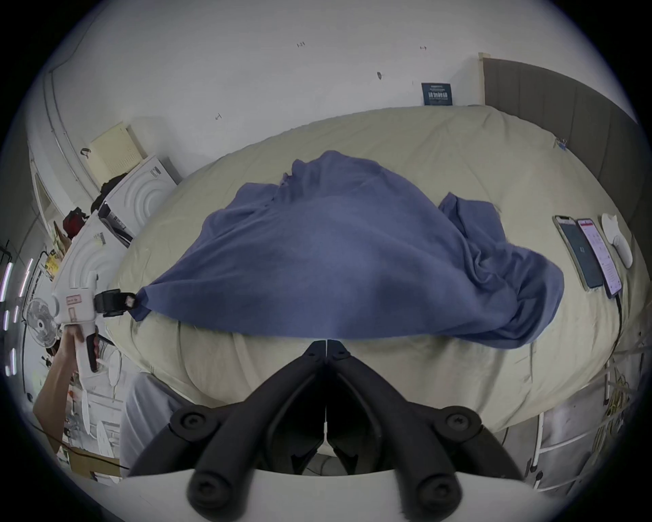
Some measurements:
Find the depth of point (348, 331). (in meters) ~0.185 m
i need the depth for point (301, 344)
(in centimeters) ~20.0 cm
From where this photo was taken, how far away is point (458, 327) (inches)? ~5.8 in
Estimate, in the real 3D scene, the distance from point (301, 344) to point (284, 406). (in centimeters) ~14.9 cm
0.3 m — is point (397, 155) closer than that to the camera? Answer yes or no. no
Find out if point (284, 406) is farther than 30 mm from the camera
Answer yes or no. yes
